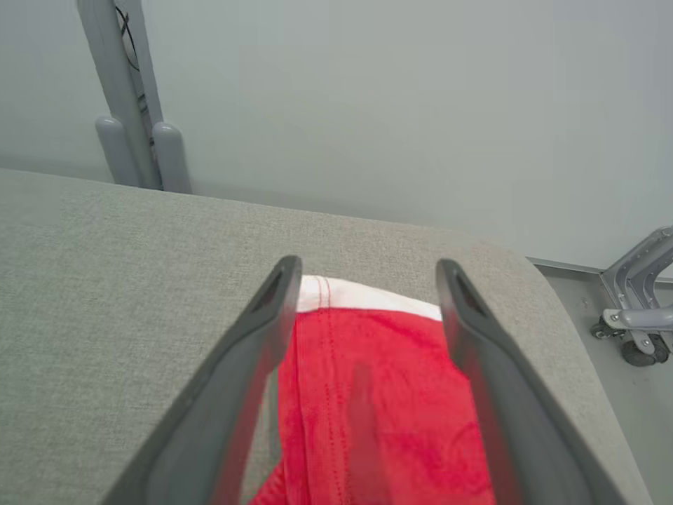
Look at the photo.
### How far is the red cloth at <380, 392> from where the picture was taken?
Roughly 15.3 centimetres from the viewpoint.

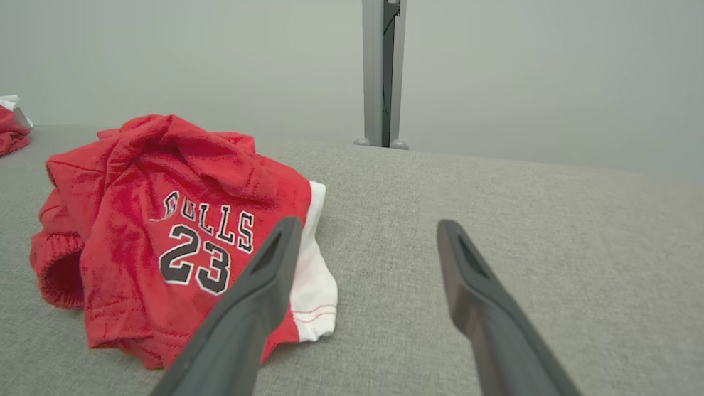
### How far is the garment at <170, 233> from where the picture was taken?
Roughly 17.3 centimetres from the viewpoint.

